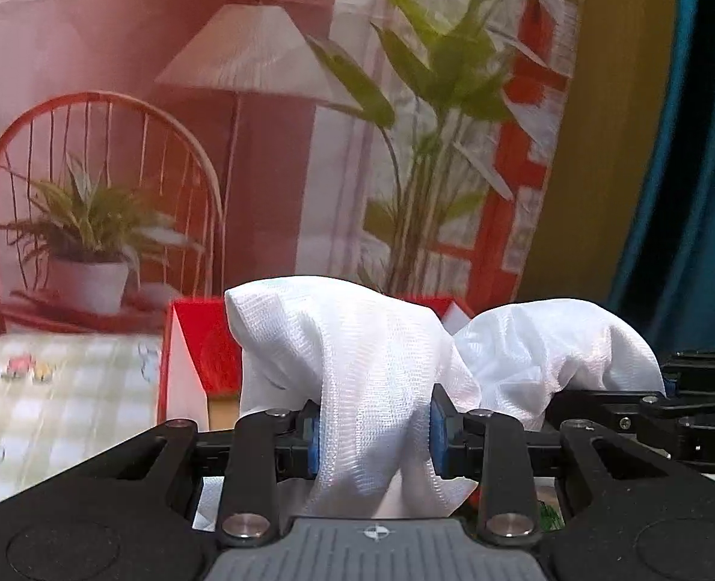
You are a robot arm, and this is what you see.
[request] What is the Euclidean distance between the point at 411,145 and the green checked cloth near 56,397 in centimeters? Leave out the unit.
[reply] 55.4
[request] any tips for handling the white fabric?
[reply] Keep a firm pinch on it and move slowly so the loose folds don't snag on anything.
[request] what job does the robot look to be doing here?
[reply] moving fabric at an open box
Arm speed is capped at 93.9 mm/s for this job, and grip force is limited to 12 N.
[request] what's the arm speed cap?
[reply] 93.9 mm/s
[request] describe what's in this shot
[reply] A black gripper pinches a bunched white mesh-like cloth in front of an open red-sided box, with another black gripper at the right and a backdrop showing a chair, lamp and plants.
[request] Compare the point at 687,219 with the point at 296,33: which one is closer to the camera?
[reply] point at 296,33
